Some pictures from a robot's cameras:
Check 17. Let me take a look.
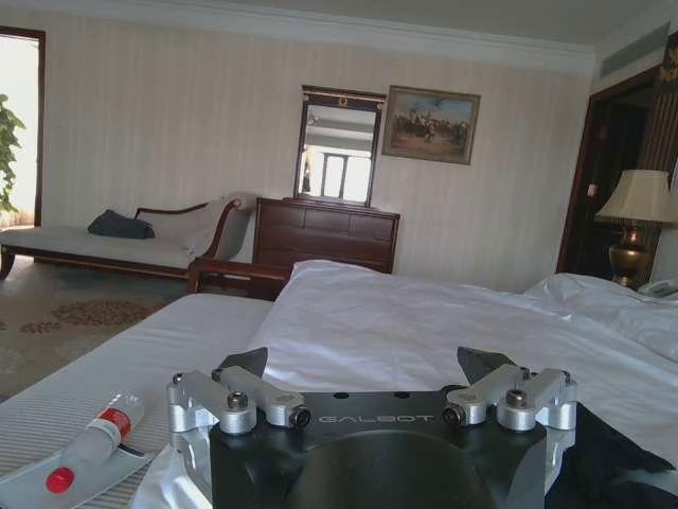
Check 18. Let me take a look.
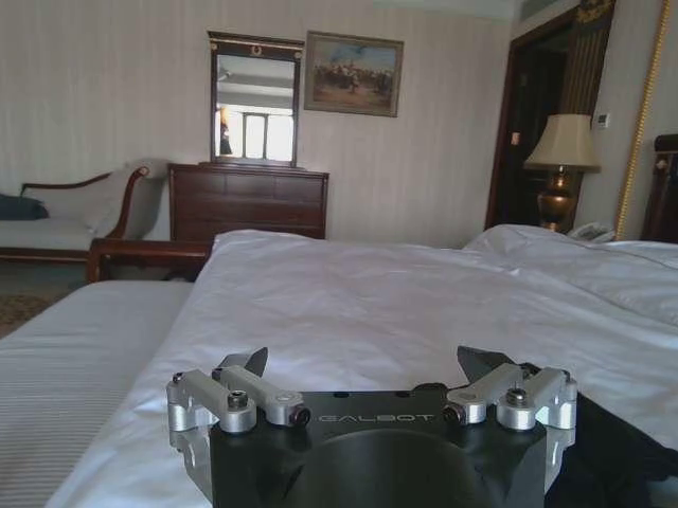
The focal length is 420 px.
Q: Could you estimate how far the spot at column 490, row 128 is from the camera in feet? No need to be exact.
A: 12 ft.
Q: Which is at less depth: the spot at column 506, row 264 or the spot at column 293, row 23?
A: The spot at column 506, row 264.
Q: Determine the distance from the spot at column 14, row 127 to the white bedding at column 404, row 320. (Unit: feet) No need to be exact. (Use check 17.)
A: 14 ft.
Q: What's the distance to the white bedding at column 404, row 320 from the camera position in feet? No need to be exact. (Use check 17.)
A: 4 ft.
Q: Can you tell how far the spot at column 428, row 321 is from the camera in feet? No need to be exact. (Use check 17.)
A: 4 ft.
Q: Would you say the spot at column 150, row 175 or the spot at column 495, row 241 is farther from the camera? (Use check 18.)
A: The spot at column 150, row 175.
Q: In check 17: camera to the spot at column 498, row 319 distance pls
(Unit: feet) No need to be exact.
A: 4 ft.
